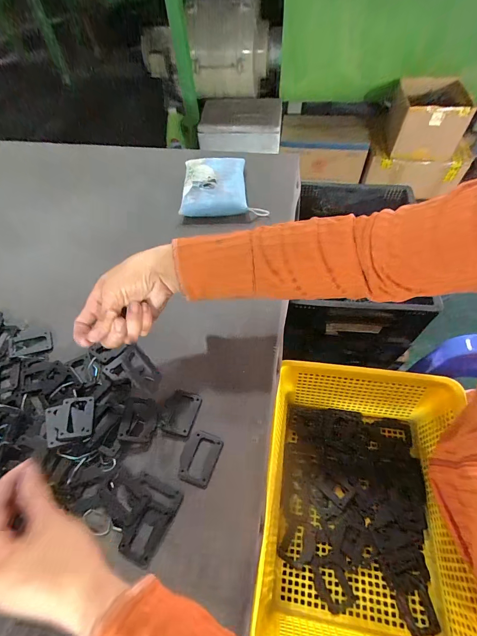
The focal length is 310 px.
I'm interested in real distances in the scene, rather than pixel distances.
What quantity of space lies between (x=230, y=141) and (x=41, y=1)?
1451 mm

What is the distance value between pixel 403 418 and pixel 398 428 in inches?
0.68

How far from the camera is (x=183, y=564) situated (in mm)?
274

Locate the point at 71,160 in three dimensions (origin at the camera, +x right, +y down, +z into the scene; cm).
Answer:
(-36.1, -33.9, 67.3)

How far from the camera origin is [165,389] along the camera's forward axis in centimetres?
36.6

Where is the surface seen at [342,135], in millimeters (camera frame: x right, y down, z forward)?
(569, -998, 1721)

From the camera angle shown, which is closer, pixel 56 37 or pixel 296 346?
pixel 296 346

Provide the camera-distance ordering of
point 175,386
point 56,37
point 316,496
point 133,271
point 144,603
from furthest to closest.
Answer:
point 56,37
point 316,496
point 175,386
point 133,271
point 144,603

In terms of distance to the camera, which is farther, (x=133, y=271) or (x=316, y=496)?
(x=316, y=496)

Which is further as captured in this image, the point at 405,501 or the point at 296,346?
the point at 296,346

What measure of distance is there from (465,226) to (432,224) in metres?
0.025

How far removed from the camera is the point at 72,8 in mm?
1854

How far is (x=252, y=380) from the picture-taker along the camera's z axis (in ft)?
1.254

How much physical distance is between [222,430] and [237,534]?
3.91 inches

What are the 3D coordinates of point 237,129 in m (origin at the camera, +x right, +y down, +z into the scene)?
(-0.006, -0.939, 1.567)

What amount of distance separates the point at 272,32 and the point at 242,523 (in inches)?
86.46

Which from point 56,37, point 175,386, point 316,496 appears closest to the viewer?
point 175,386

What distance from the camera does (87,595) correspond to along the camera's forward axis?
0.190 metres

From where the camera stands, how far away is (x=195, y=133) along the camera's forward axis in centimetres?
159.8

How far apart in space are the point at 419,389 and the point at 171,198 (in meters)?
0.564

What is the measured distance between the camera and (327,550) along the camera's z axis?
37.6 centimetres

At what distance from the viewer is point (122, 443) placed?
0.328 meters

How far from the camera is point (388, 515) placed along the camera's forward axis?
0.388 metres
